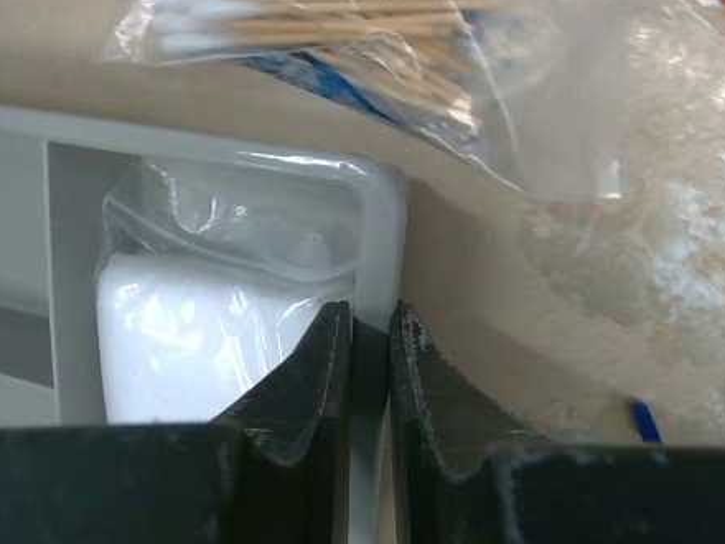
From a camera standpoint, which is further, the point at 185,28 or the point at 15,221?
the point at 15,221

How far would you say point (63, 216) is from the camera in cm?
18.7

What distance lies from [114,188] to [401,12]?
10.2cm

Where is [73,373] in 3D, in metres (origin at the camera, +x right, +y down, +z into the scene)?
(-0.088, 0.031, 0.199)

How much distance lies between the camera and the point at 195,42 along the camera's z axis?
6.37 inches

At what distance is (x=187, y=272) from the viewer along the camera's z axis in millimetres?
172

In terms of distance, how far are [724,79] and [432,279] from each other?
0.084 metres

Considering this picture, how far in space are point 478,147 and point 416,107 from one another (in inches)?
0.78

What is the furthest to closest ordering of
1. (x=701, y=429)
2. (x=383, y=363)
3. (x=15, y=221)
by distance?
(x=15, y=221)
(x=701, y=429)
(x=383, y=363)

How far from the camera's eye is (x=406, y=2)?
0.455ft

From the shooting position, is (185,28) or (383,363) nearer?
(383,363)

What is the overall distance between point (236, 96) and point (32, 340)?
0.109 m

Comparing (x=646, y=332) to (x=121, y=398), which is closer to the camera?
(x=646, y=332)

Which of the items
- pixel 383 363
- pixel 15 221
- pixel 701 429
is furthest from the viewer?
pixel 15 221

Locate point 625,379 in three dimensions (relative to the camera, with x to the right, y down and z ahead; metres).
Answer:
(0.066, 0.027, 0.161)

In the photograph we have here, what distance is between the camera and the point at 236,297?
16.5 centimetres

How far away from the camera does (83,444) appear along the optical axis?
3.4cm

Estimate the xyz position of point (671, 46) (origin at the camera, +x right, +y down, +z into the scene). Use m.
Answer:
(0.070, -0.051, 0.143)

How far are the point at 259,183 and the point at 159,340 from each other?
50mm

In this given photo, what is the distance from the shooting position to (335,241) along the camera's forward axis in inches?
6.53

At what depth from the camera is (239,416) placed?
0.085 metres

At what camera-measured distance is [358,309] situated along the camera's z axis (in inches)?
5.29

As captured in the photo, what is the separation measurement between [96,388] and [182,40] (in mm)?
110
